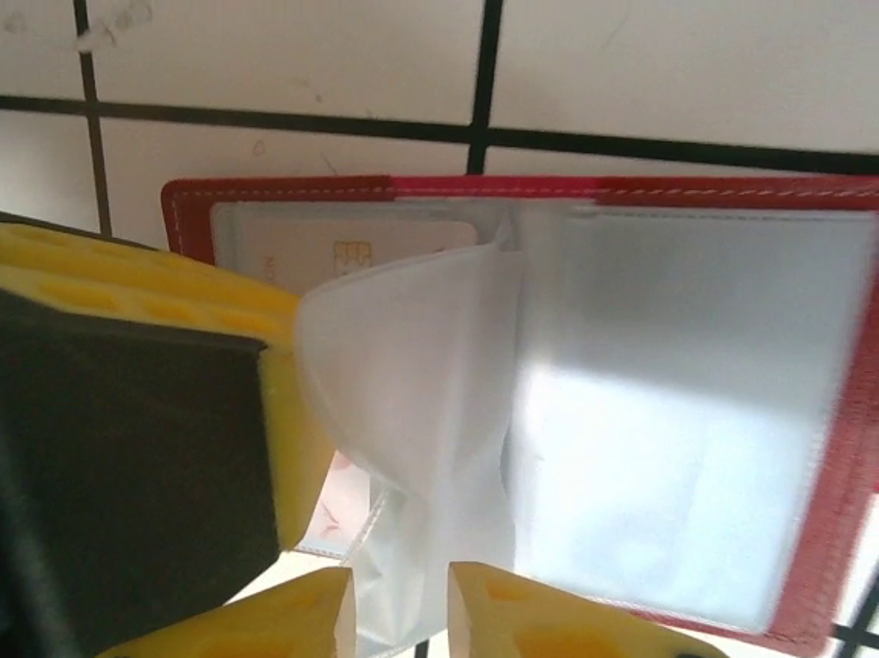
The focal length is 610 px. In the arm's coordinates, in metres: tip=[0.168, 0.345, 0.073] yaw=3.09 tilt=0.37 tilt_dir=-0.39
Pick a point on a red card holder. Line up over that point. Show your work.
Red card holder: pixel (798, 632)
Where the gripper would land: (471, 461)
Offset right in the image ~ 0.074 m
Offset up in the image ~ -0.042 m
Image right, in the arm's axes = (cos(yaw), sin(yaw)) = (cos(3.09), sin(3.09)) = (-0.999, 0.052)
Image up, in the arm's axes = (-sin(yaw), cos(yaw)) = (-0.052, -0.999)
Move = offset right * image right + offset up * image up = 0.074 * (-0.999, 0.052) + (-0.042) * (-0.052, -0.999) = (-0.072, 0.046) m
Goal = tip + move = (0.168, 0.345) + (-0.072, 0.046) = (0.096, 0.391) m
Length of the move = sqrt((-0.072)**2 + 0.046**2) = 0.085 m
Lined up to begin with (within 0.02 m)? 0.085 >= 0.02, so no
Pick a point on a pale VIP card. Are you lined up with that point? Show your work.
Pale VIP card: pixel (290, 253)
Where the gripper would land: (471, 461)
Offset right in the image ~ -0.049 m
Offset up in the image ~ 0.043 m
Image right, in the arm's axes = (cos(yaw), sin(yaw)) = (cos(3.09), sin(3.09)) = (-0.999, 0.052)
Image up, in the arm's axes = (-sin(yaw), cos(yaw)) = (-0.052, -0.999)
Move = offset right * image right + offset up * image up = -0.049 * (-0.999, 0.052) + 0.043 * (-0.052, -0.999) = (0.047, -0.046) m
Goal = tip + move = (0.168, 0.345) + (0.047, -0.046) = (0.215, 0.299) m
Length of the move = sqrt(0.047**2 + (-0.046)**2) = 0.066 m
Lined up (within 0.02 m)? 0.066 >= 0.02, so no
